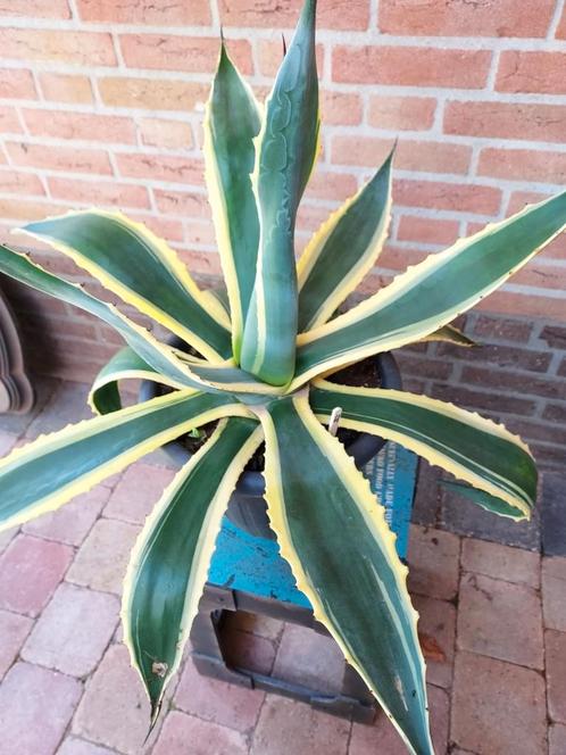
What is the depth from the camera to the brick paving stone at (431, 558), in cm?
142.3
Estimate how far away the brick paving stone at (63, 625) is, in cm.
134.3
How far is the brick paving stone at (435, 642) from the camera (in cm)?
130.5
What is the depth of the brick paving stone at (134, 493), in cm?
159.6
